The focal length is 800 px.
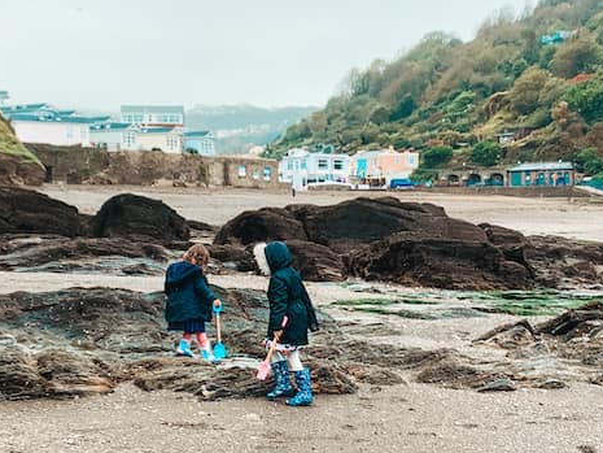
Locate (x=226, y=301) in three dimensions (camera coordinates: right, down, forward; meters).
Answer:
(-1.07, 1.07, 11.33)

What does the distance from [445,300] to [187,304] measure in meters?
7.25

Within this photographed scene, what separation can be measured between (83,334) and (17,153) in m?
36.6

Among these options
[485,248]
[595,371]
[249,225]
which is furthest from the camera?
[249,225]

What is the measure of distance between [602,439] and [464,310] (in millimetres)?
7435

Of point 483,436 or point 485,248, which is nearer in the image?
point 483,436

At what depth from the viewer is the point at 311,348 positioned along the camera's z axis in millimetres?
9651

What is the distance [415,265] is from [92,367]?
35.4 ft

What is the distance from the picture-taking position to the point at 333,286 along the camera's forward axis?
1658cm

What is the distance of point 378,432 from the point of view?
19.9 ft

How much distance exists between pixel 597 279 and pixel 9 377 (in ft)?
48.3

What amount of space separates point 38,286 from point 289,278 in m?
8.16

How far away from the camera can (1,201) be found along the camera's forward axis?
21.9 m

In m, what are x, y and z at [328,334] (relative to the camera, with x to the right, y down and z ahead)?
(0.36, 1.43, 10.61)

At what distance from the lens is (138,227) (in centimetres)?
2251

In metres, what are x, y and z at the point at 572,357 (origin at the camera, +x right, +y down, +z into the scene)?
(3.09, 1.51, 9.26)

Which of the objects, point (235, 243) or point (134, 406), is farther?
point (235, 243)

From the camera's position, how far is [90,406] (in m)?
6.54

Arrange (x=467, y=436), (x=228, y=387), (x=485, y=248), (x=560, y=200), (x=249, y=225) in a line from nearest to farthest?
(x=467, y=436)
(x=228, y=387)
(x=485, y=248)
(x=249, y=225)
(x=560, y=200)

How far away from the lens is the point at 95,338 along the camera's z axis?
31.1 ft

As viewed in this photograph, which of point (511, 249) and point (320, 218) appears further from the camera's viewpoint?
point (320, 218)

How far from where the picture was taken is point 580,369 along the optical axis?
877 cm

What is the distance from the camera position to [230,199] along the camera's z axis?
48.9 metres
